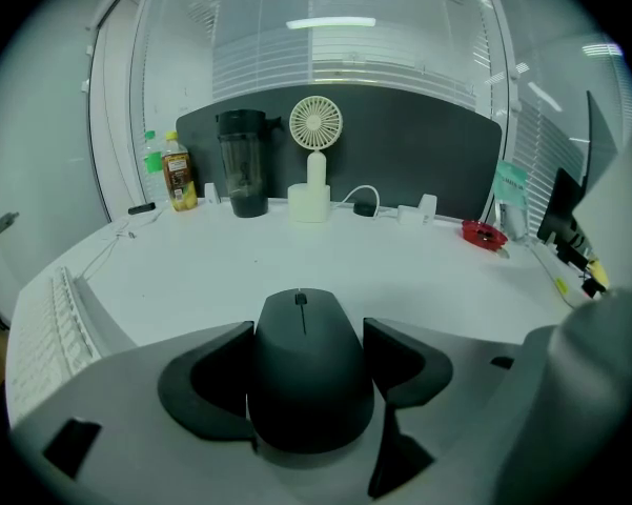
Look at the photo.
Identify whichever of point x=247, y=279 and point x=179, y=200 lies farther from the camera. point x=179, y=200
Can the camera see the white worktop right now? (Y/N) Y.
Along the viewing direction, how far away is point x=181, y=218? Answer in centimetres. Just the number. 29.6
